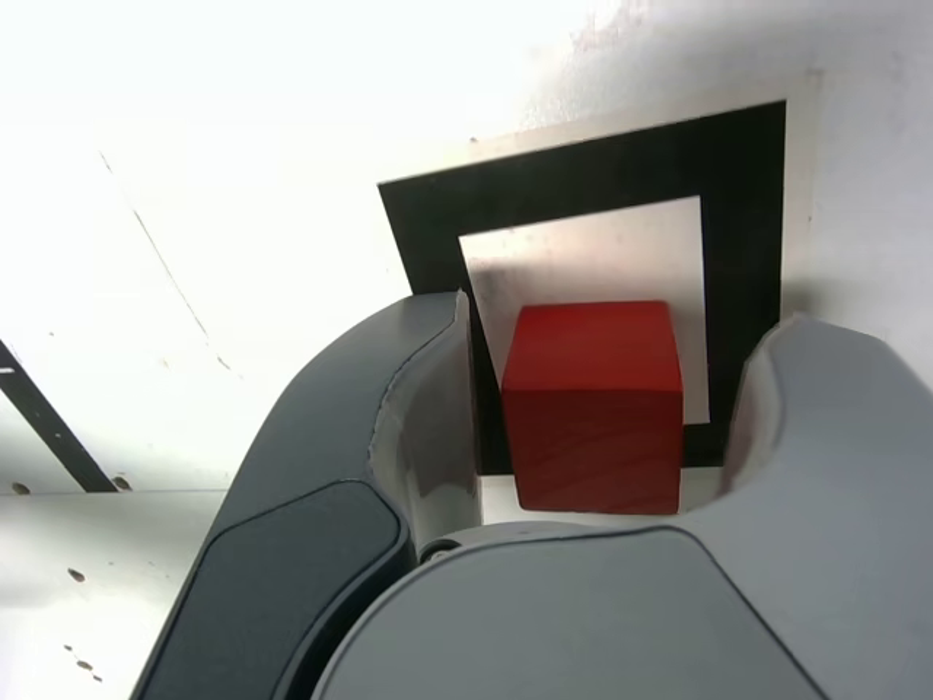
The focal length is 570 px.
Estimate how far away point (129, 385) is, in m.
0.21
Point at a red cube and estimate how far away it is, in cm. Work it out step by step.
Pixel: (591, 382)
Edge pixels: (505, 408), (681, 408)
Size in the image = 681 - 505 = 176 px
Physical size ~ 3.7 cm
Distance = focal length * physical size / size in the image = 570 * 3.7 / 176 = 12.0 cm
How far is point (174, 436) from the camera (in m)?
0.23
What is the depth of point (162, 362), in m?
0.20
